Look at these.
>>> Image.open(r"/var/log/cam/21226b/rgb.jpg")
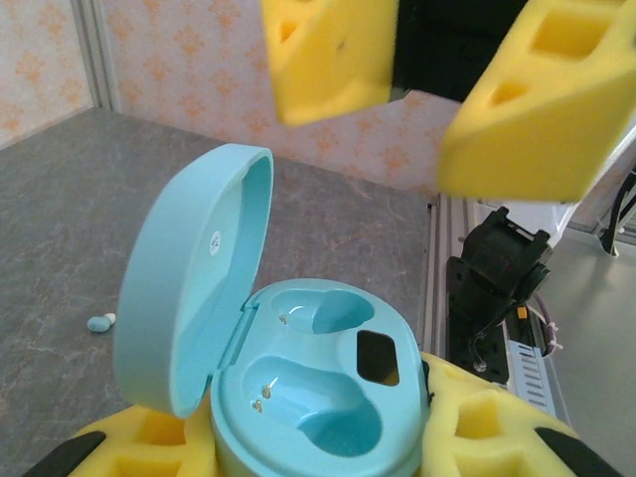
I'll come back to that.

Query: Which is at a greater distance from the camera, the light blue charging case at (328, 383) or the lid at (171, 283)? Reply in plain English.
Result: As for the light blue charging case at (328, 383) and the lid at (171, 283), the farther away is the light blue charging case.
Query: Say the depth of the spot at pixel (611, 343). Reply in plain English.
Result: The distance between the lens and the spot at pixel (611, 343) is 514 millimetres.
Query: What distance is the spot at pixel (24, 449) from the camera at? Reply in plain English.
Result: The depth of the spot at pixel (24, 449) is 319 millimetres.
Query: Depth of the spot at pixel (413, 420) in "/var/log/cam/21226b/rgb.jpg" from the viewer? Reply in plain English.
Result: The spot at pixel (413, 420) in "/var/log/cam/21226b/rgb.jpg" appears at a camera distance of 66 millimetres.
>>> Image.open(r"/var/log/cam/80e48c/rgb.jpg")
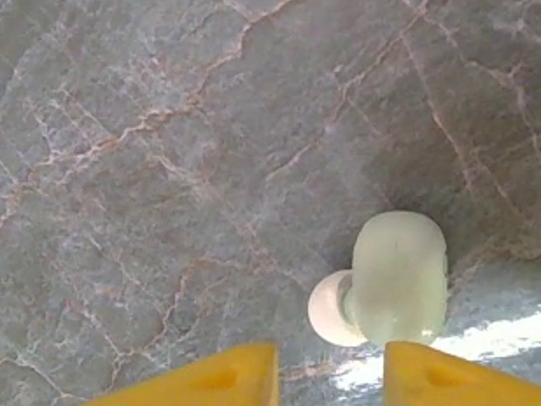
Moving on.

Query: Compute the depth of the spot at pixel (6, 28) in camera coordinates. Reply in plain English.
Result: The camera is separated from the spot at pixel (6, 28) by 131 millimetres.
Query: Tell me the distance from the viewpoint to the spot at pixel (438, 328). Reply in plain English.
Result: Looking through the camera, the spot at pixel (438, 328) is about 106 millimetres away.
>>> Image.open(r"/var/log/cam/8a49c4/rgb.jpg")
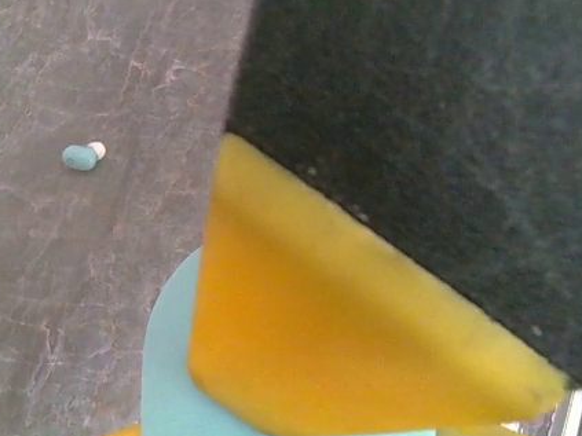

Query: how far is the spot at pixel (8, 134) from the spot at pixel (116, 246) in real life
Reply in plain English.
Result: The distance separating the spot at pixel (116, 246) and the spot at pixel (8, 134) is roughly 119 millimetres.
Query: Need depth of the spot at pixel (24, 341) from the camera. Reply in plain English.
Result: In camera coordinates, the spot at pixel (24, 341) has a depth of 301 millimetres.
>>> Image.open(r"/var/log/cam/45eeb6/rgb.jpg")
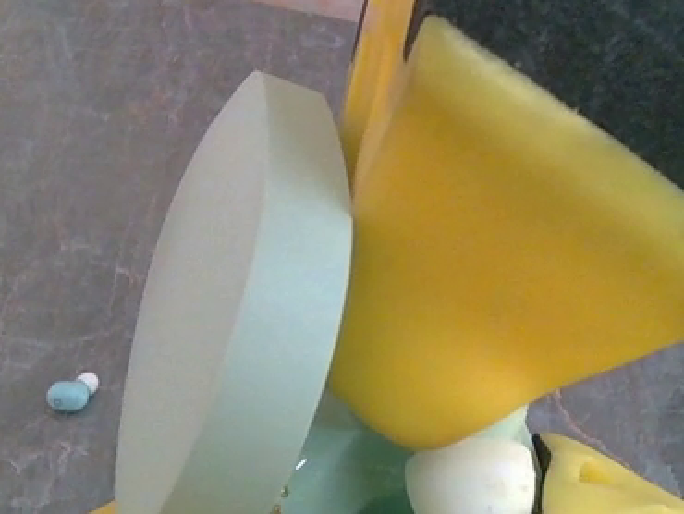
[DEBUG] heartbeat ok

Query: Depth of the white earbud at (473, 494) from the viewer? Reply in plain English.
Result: The white earbud at (473, 494) sits 71 millimetres from the camera.
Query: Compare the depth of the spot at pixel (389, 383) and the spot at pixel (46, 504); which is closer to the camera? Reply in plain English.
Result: Of the spot at pixel (389, 383) and the spot at pixel (46, 504), nearest the camera position is the spot at pixel (389, 383).
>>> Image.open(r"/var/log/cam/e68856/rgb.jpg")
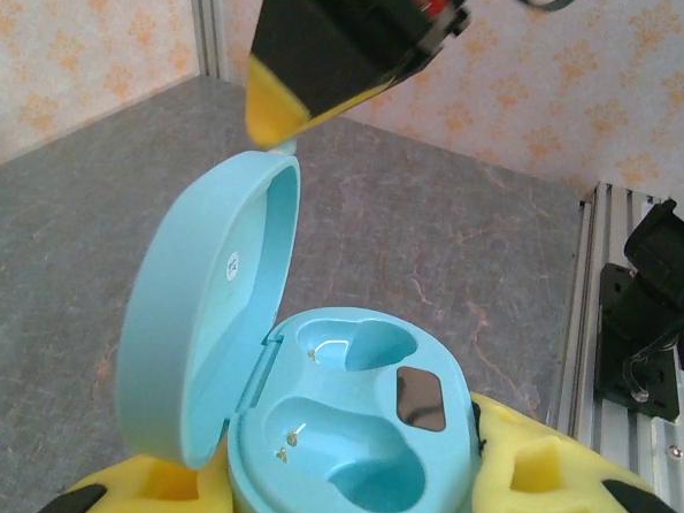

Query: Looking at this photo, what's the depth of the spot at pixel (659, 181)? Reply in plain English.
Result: Looking through the camera, the spot at pixel (659, 181) is about 664 millimetres away.
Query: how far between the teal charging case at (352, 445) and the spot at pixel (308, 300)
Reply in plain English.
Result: The 3D distance between the teal charging case at (352, 445) and the spot at pixel (308, 300) comes to 392 millimetres.
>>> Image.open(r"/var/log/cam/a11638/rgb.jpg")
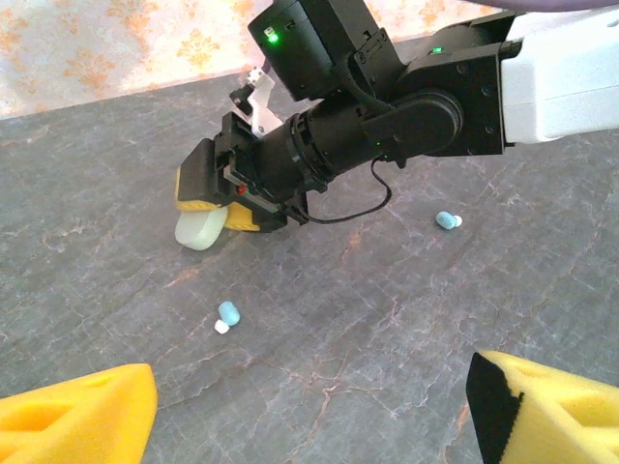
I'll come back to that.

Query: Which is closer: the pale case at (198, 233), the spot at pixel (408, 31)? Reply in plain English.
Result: Between the pale case at (198, 233) and the spot at pixel (408, 31), the lens is nearest to the pale case at (198, 233).
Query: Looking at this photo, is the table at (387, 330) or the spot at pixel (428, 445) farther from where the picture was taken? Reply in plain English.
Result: Between the table at (387, 330) and the spot at pixel (428, 445), the one lying at greater depth is the table at (387, 330).
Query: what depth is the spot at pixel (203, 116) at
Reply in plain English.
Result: Looking through the camera, the spot at pixel (203, 116) is about 499 millimetres away.
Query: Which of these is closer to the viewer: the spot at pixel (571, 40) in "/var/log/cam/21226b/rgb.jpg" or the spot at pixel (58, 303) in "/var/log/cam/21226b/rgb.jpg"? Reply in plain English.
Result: Between the spot at pixel (571, 40) in "/var/log/cam/21226b/rgb.jpg" and the spot at pixel (58, 303) in "/var/log/cam/21226b/rgb.jpg", the one closer to the camera is the spot at pixel (571, 40) in "/var/log/cam/21226b/rgb.jpg".
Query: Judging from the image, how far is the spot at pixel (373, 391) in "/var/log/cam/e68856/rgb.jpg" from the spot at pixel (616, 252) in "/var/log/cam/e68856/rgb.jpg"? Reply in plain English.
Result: The distance of the spot at pixel (373, 391) in "/var/log/cam/e68856/rgb.jpg" from the spot at pixel (616, 252) in "/var/log/cam/e68856/rgb.jpg" is about 603 millimetres.
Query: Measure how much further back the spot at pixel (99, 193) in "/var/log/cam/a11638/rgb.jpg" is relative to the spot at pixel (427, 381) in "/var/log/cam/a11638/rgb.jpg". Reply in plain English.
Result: From the viewpoint, the spot at pixel (99, 193) in "/var/log/cam/a11638/rgb.jpg" is farther than the spot at pixel (427, 381) in "/var/log/cam/a11638/rgb.jpg" by approximately 97 millimetres.
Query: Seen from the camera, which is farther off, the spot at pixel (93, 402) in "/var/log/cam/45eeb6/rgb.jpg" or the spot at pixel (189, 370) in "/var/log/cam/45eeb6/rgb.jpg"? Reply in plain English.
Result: Comparing how far the spot at pixel (93, 402) in "/var/log/cam/45eeb6/rgb.jpg" and the spot at pixel (189, 370) in "/var/log/cam/45eeb6/rgb.jpg" are from the camera, the farther is the spot at pixel (93, 402) in "/var/log/cam/45eeb6/rgb.jpg".
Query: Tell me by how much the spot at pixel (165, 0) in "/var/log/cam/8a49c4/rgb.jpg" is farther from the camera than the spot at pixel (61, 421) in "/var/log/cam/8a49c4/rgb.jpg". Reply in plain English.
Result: The additional distance from the camera to the spot at pixel (165, 0) in "/var/log/cam/8a49c4/rgb.jpg", beyond the spot at pixel (61, 421) in "/var/log/cam/8a49c4/rgb.jpg", is 170 millimetres.
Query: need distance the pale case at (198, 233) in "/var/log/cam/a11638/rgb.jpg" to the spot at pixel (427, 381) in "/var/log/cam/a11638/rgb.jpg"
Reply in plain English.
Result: The spot at pixel (427, 381) in "/var/log/cam/a11638/rgb.jpg" lies at a distance from the pale case at (198, 233) in "/var/log/cam/a11638/rgb.jpg" of about 232 millimetres.
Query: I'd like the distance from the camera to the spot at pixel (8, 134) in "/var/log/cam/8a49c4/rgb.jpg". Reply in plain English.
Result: Seen from the camera, the spot at pixel (8, 134) in "/var/log/cam/8a49c4/rgb.jpg" lies at a depth of 370 millimetres.
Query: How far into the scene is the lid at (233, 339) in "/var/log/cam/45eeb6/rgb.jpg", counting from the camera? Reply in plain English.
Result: The range from the camera to the lid at (233, 339) in "/var/log/cam/45eeb6/rgb.jpg" is 54 millimetres.
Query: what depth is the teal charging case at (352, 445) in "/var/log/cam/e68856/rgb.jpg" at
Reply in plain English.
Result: The range from the camera to the teal charging case at (352, 445) in "/var/log/cam/e68856/rgb.jpg" is 72 millimetres.
